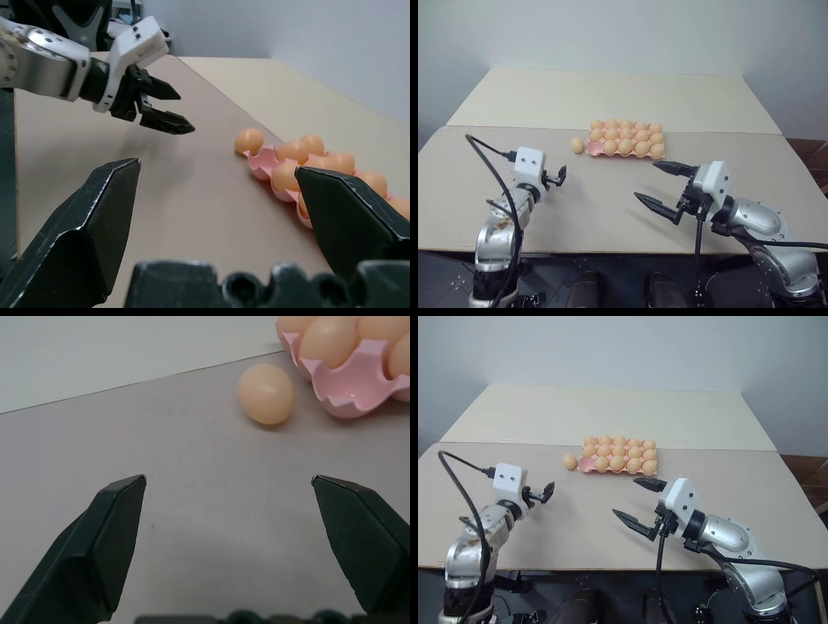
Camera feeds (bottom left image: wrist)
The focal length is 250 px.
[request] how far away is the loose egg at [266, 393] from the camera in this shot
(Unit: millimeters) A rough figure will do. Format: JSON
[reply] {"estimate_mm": 170}
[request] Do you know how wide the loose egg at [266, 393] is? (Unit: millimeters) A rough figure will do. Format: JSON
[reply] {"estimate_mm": 39}
